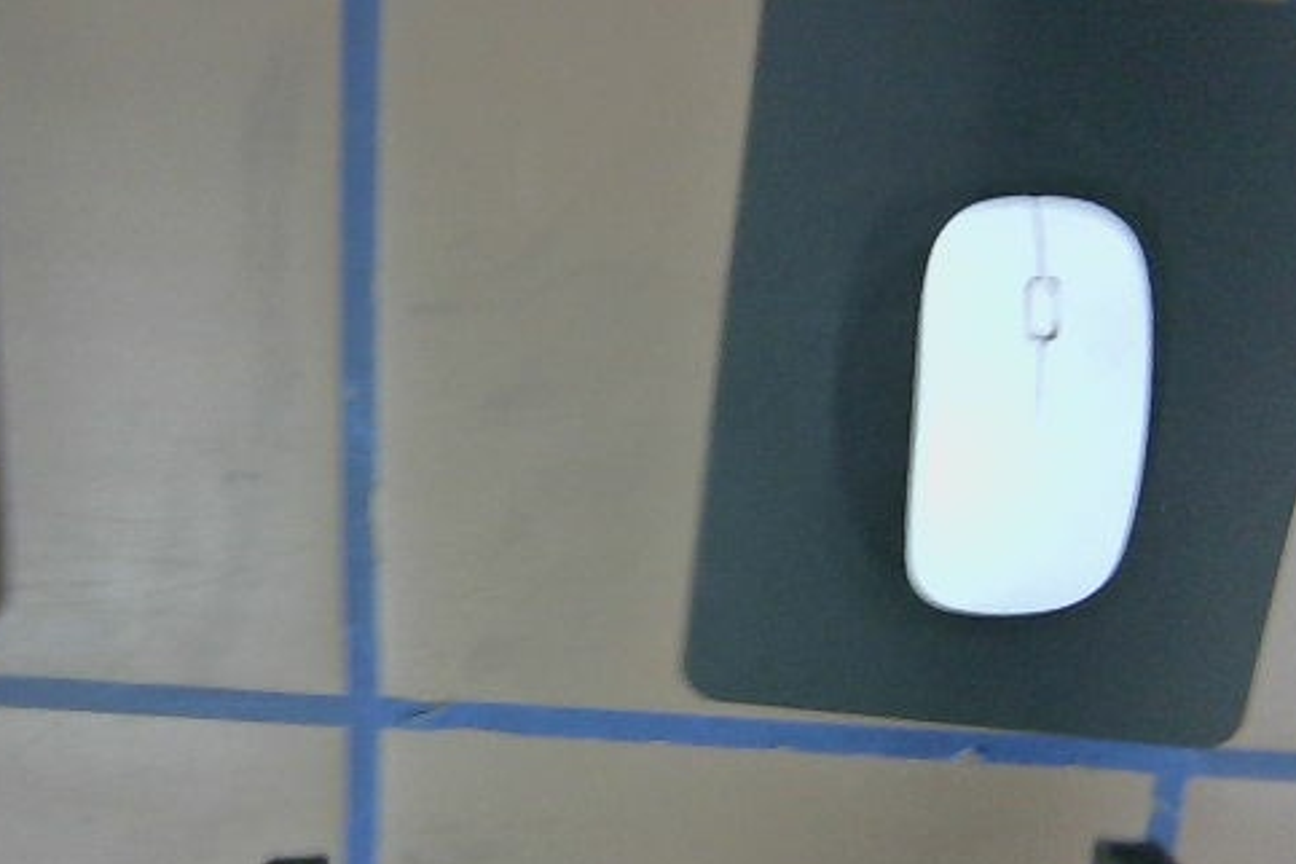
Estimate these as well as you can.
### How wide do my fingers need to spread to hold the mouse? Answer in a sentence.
I'd put it at 0.062 m.

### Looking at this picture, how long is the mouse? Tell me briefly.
0.111 m, roughly.

